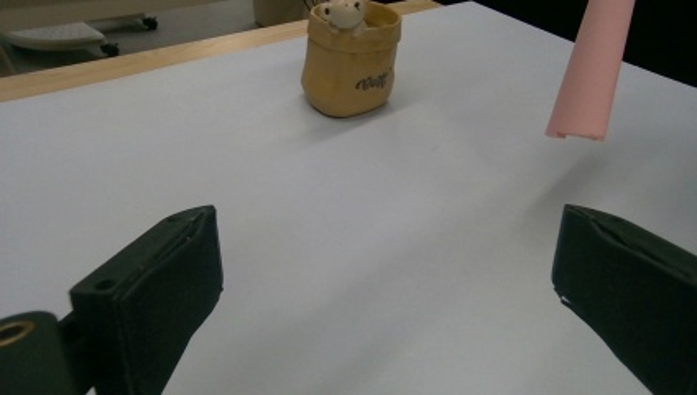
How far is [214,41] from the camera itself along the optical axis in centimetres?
45.6

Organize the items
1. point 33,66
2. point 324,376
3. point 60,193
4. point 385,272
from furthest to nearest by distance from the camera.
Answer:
point 33,66, point 60,193, point 385,272, point 324,376

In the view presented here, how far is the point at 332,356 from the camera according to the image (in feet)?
0.57

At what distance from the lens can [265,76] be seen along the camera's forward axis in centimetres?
36.7

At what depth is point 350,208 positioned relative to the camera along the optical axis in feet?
0.81

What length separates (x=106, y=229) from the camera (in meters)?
0.22

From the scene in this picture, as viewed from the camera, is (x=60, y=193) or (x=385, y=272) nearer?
(x=385, y=272)

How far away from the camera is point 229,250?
0.21 metres

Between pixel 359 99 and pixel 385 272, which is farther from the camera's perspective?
pixel 359 99

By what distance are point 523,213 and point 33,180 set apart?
13.44 inches

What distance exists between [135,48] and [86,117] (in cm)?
169.7

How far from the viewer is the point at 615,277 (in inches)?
2.86

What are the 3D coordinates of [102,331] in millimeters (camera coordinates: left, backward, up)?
(39, -57, -21)

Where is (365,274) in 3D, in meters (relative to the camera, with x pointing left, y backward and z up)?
(-0.010, -0.210, -0.045)

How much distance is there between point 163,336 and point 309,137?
0.25m

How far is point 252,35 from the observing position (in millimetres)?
485

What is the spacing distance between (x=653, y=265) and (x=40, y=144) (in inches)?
14.03

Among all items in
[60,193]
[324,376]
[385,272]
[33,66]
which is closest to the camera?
[324,376]

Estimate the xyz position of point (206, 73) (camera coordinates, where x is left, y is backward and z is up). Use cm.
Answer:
(14.5, -36.2, 12.7)

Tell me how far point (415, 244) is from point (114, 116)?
0.882ft

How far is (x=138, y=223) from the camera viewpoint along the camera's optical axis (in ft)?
0.73

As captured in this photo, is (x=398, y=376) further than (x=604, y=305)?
Yes
